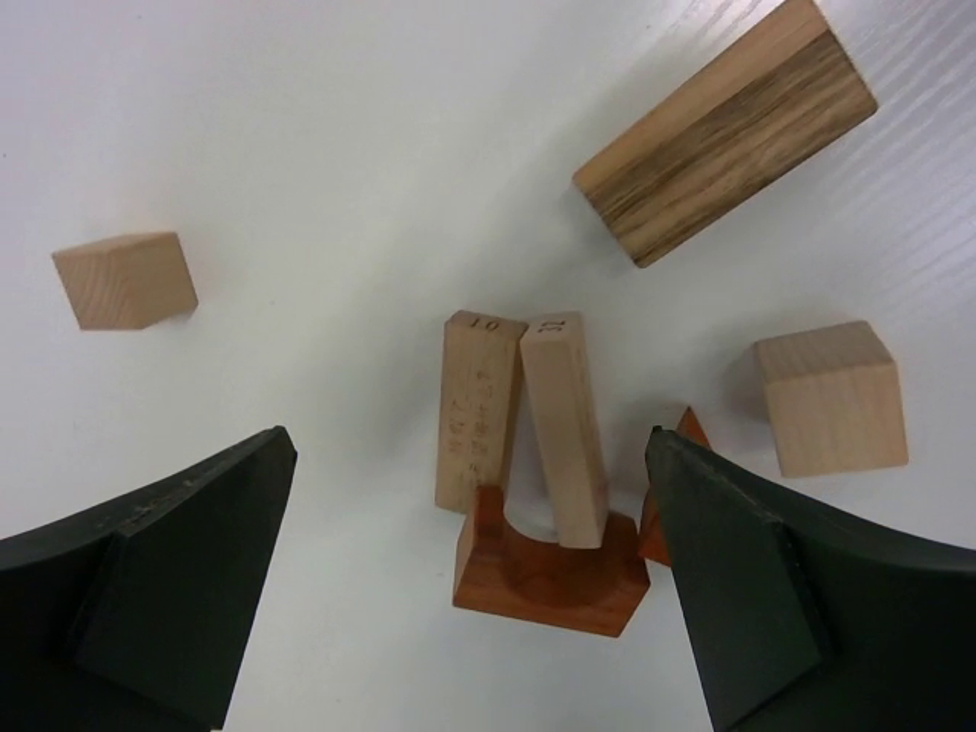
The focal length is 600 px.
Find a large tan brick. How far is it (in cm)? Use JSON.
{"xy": [725, 130], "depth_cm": 13.2}
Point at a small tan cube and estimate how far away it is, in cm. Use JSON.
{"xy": [125, 281], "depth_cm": 20.5}
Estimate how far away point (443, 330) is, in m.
0.207
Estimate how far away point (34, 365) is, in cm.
28.4
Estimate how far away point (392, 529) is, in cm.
25.5
